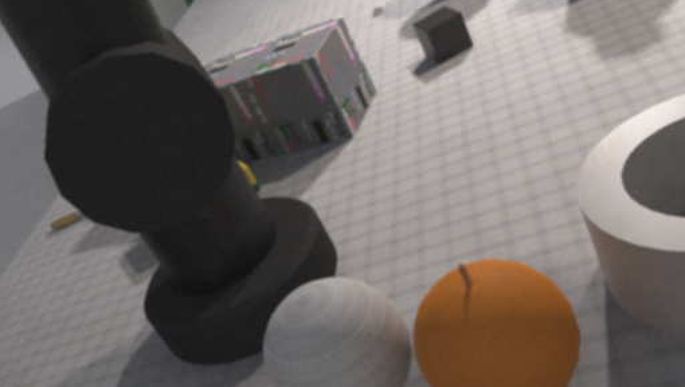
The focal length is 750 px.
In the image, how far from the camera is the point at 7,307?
617mm

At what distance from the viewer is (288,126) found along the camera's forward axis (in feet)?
1.974

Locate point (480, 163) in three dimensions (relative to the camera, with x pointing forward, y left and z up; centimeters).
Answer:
(47.9, -8.6, 1.9)

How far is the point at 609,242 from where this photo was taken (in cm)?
30.7

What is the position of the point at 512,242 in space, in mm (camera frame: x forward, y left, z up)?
(402, -89, -26)

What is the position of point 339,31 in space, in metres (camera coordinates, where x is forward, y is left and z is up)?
(0.598, 0.003, 0.128)

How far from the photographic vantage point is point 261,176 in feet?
1.988

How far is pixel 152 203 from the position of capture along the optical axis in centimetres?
37.1

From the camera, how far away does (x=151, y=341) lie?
0.474 meters

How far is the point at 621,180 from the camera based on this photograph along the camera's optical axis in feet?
1.071

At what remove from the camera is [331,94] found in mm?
570

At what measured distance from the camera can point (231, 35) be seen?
3.327 feet
